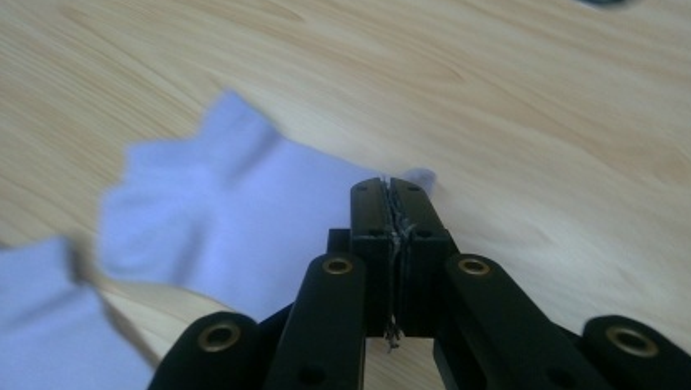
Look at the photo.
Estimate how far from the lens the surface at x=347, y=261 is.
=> 7.2 cm or so.
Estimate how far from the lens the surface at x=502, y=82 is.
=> 18.9 cm or so.
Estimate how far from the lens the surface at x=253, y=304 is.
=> 15.5 cm or so.
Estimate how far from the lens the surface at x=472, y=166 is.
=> 17.3 cm or so.
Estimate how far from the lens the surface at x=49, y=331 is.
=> 15.2 cm or so.
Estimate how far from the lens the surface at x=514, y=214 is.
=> 16.4 cm or so.
